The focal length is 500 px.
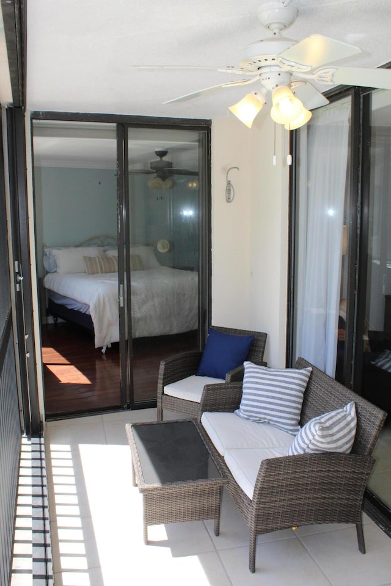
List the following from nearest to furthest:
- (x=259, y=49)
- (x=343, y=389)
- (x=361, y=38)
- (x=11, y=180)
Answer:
(x=259, y=49) → (x=361, y=38) → (x=343, y=389) → (x=11, y=180)

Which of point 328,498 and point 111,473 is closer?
point 328,498

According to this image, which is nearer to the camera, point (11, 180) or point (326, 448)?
point (326, 448)

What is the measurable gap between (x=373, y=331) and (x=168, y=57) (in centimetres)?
190

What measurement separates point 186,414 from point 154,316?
39.8 inches

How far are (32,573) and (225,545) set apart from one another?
95 centimetres

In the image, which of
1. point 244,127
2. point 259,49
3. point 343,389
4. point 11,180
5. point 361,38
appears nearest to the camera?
point 259,49

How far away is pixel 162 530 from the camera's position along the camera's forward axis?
2.70 meters

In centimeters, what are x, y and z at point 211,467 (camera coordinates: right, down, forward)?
(8, 92, 265)

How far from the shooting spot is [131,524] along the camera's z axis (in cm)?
277

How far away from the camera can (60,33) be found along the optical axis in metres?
2.18

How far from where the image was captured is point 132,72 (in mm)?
2809

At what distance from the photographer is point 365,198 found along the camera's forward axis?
9.73 ft

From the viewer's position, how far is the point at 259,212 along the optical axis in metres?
4.17

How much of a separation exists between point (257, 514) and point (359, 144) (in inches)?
84.5

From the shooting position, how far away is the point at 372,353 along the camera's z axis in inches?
117

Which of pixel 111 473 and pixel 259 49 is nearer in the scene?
pixel 259 49

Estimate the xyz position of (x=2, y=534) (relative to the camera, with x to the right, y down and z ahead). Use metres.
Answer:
(-0.72, 0.91, 1.87)

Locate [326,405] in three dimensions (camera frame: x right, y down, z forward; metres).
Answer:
(0.76, 0.66, 2.91)

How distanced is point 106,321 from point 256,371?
2.89m

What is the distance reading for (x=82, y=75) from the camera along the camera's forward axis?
2857mm

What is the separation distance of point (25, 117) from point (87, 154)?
6.43 feet

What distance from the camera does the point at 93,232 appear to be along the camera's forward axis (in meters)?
7.70
